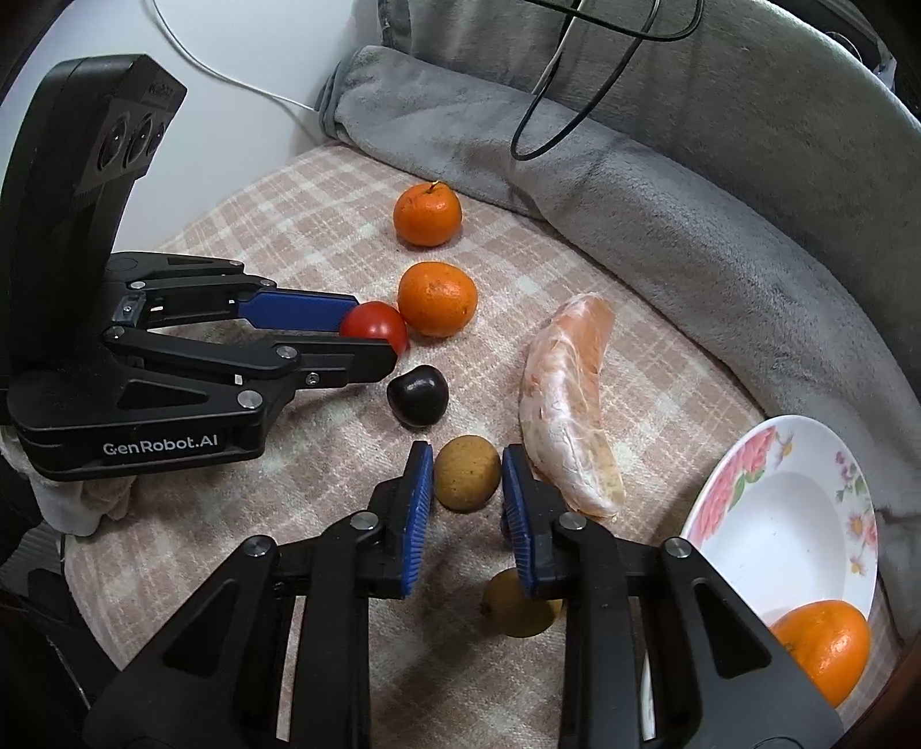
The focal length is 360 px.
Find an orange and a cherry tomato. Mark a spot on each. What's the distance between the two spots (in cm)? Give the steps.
Orange: pixel (436, 297), depth ≈ 14.8 cm
Cherry tomato: pixel (372, 318), depth ≈ 14.6 cm
Difference across the image ≈ 2.8 cm
Depth difference = 14.8 − 14.6 = 0.2 cm
Total distance = √(difference across the image² + depth difference²) = √(2.8² + 0.2²) = 2.8 cm
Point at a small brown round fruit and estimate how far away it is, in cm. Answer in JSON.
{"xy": [468, 466], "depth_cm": 11.7}
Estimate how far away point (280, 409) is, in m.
0.095
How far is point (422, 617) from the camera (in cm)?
10.6
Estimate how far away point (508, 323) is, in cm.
17.4
